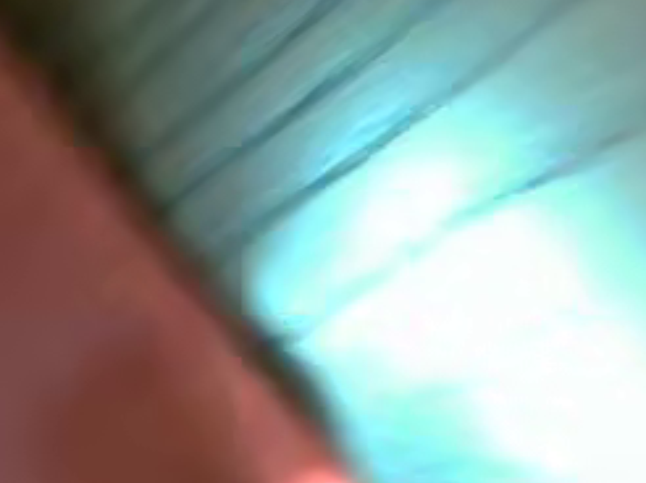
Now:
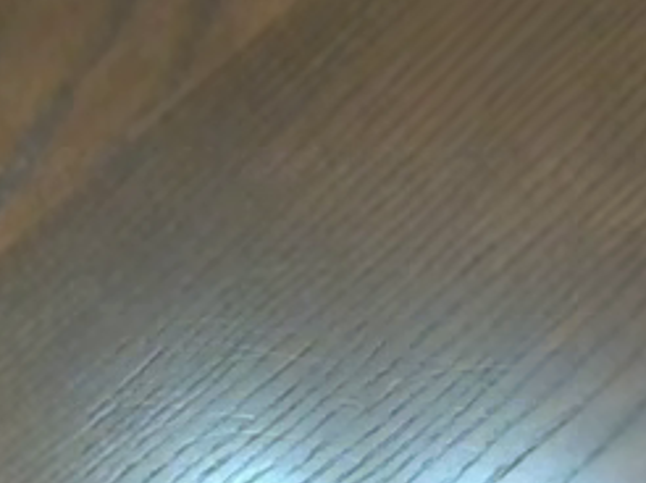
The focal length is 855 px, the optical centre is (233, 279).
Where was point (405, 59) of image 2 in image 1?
out of view
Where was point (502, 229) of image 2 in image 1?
out of view
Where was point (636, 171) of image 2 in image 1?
out of view
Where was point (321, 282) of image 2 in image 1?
out of view
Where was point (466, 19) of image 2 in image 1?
out of view
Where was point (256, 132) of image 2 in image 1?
out of view
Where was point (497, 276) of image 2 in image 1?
out of view
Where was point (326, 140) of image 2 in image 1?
out of view
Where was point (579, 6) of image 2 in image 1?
out of view
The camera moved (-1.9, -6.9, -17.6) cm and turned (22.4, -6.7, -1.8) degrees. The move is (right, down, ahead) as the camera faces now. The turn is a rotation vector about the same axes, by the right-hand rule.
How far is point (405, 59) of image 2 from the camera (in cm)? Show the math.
In image 1: out of view, so can't triangulate
Depth by eye: about 23.2 cm
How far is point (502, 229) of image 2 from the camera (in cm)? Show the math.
In image 1: out of view, so can't triangulate
Depth by eye: about 24.1 cm
